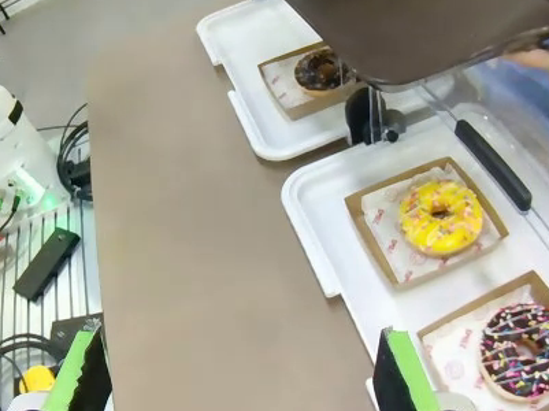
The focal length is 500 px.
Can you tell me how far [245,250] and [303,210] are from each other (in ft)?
0.275

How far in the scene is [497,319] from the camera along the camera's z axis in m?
0.431

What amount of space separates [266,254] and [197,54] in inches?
19.29

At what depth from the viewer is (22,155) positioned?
888 millimetres

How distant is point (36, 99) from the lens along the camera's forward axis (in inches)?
100.56

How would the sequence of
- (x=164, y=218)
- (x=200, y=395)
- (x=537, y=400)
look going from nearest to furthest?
(x=537, y=400) < (x=200, y=395) < (x=164, y=218)

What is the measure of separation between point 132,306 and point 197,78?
441 mm

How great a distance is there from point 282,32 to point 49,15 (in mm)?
3261

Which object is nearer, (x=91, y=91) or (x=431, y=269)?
(x=431, y=269)

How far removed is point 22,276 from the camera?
828mm

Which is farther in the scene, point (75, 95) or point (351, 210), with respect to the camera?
point (75, 95)

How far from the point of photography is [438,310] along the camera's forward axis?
48.7 centimetres

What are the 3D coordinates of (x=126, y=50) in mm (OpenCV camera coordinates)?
(-311, -333, 993)

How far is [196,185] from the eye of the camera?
26.94 inches

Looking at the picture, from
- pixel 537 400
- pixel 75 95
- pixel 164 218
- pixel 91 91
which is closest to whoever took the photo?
pixel 537 400

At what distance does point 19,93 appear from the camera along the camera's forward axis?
8.772 ft

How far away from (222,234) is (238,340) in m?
0.147

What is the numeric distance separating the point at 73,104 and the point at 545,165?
236.2 centimetres

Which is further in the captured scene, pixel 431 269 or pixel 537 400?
pixel 431 269

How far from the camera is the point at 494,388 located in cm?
42.1

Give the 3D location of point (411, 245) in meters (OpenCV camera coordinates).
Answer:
(0.154, 0.045, 0.542)

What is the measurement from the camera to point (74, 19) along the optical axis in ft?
10.316

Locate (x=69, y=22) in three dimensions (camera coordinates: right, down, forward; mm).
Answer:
(-1434, -1304, 3149)
